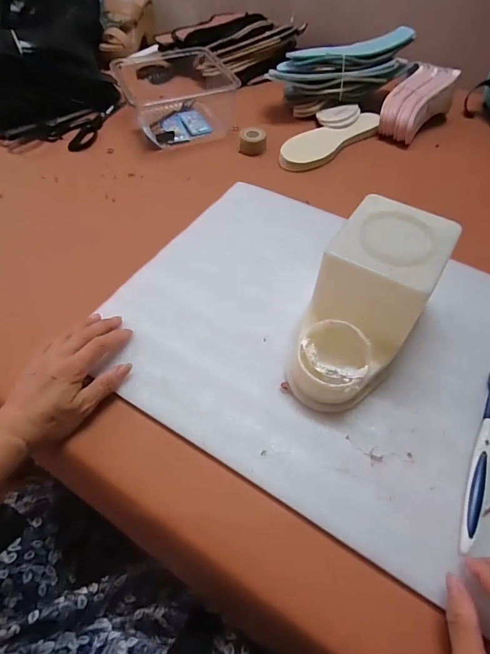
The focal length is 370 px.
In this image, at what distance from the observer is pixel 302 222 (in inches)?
20.15

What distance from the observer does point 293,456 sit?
333 mm

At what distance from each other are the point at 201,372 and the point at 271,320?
100mm

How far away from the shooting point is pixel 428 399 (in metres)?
0.373

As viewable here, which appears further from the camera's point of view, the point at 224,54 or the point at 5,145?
the point at 224,54

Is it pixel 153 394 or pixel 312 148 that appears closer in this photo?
pixel 153 394

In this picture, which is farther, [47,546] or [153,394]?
[47,546]

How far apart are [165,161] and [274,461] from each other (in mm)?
537

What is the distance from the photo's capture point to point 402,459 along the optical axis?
339 mm

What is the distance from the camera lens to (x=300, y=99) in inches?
28.31

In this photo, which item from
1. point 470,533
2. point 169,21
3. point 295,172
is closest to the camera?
point 470,533

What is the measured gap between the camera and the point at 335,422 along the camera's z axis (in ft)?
1.173

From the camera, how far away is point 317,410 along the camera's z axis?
1.186ft

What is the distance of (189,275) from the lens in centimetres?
46.8

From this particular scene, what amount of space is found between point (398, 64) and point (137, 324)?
2.266ft

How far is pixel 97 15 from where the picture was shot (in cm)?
101.7

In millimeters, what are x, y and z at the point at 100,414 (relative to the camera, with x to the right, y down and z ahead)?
(-140, 84, 360)

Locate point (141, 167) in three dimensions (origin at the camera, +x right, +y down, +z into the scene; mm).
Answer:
(-176, -271, 632)

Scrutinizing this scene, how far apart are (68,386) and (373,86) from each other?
73.8 cm

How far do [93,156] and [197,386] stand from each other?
1.622ft

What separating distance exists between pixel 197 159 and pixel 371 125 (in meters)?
0.320

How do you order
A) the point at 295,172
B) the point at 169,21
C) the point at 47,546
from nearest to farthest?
the point at 47,546 < the point at 295,172 < the point at 169,21

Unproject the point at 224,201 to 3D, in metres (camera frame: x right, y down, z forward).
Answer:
(-0.031, -0.186, 0.550)
